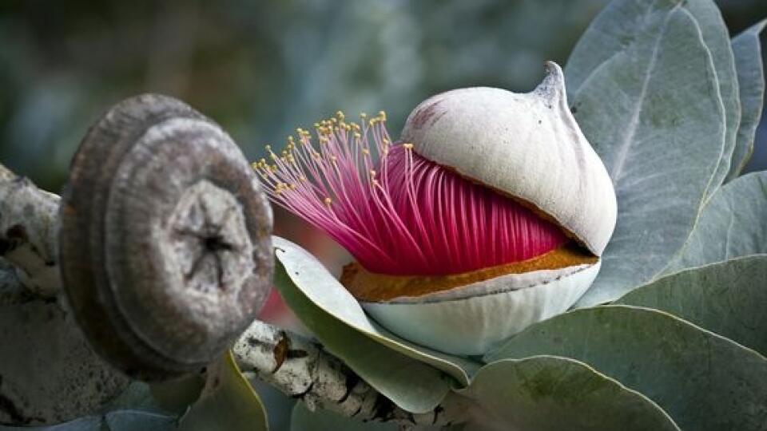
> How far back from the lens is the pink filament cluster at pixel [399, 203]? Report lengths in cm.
Estimated at 40.2 centimetres.
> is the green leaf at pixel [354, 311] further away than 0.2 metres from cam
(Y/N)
Y
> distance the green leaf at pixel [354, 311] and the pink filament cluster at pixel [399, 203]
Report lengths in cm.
Looks like 3.3 centimetres.
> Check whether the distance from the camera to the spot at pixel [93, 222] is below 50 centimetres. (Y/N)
Y
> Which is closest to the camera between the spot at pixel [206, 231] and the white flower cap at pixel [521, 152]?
The spot at pixel [206, 231], it seems.
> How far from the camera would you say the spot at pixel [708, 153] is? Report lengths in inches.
Looks like 16.7 inches.
